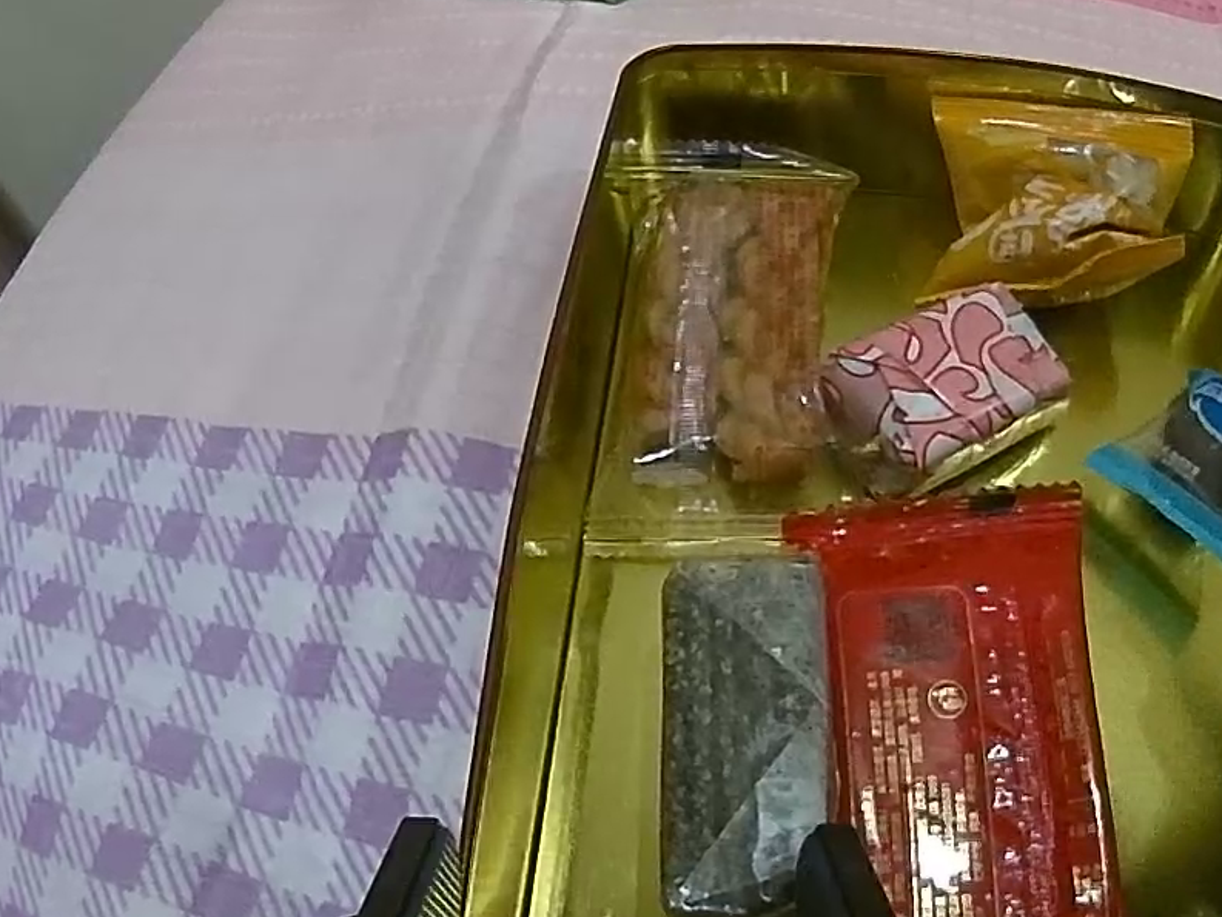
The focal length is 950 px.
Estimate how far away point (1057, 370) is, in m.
0.184
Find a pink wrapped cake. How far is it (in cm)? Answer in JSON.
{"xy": [943, 373], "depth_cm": 18.4}
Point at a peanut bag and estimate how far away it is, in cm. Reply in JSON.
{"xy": [743, 342], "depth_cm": 19.9}
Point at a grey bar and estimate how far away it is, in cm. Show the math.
Location: (743, 743)
Opposite edges: (663, 739), (828, 739)
Size in pixels = 828 - 663 = 165 px
Physical size ≈ 2.6 cm
Distance = focal length × physical size / size in pixels = 950 × 2.6 / 165 = 15.0 cm
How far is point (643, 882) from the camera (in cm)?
17.2
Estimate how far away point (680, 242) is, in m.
0.208
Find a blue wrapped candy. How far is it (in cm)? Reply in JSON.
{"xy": [1213, 458], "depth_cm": 17.2}
